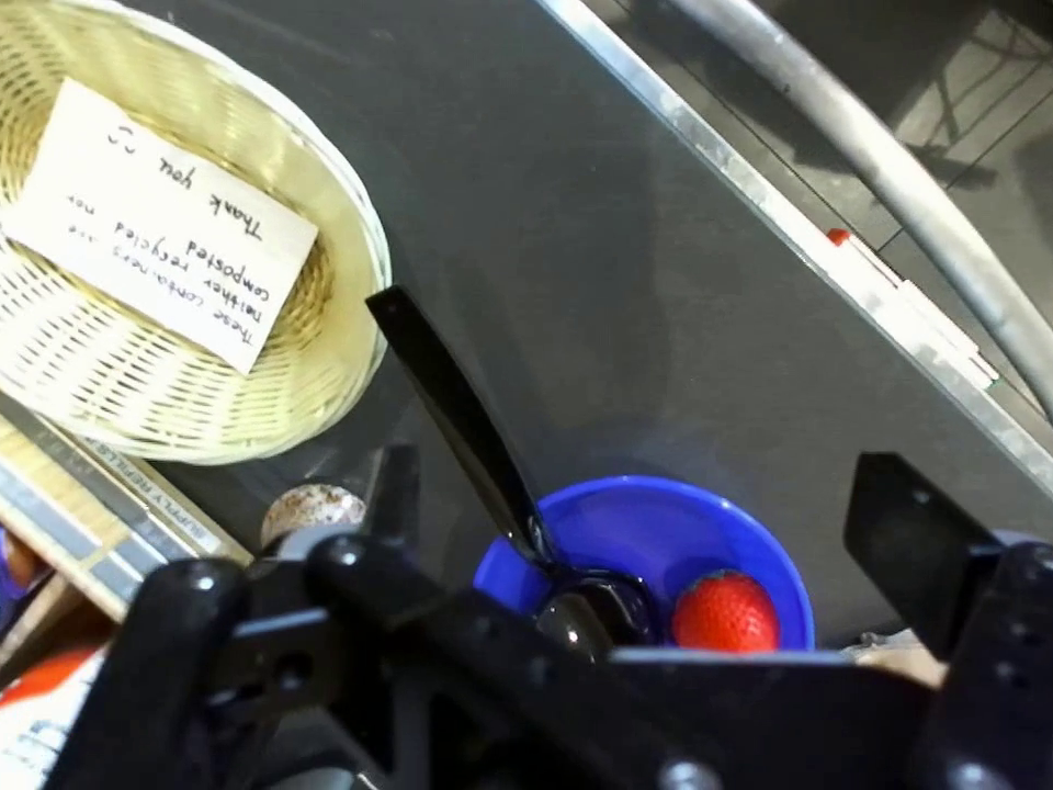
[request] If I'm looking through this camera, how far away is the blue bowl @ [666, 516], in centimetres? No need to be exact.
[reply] 34 centimetres
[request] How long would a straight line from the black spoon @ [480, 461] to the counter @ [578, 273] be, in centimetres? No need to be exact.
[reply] 9 centimetres
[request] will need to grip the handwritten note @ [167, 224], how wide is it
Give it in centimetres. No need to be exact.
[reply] 8 centimetres
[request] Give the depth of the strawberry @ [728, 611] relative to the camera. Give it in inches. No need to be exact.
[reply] 13 inches
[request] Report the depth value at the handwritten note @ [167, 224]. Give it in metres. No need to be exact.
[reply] 0.36 metres
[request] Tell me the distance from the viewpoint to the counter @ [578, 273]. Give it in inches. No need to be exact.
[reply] 14 inches
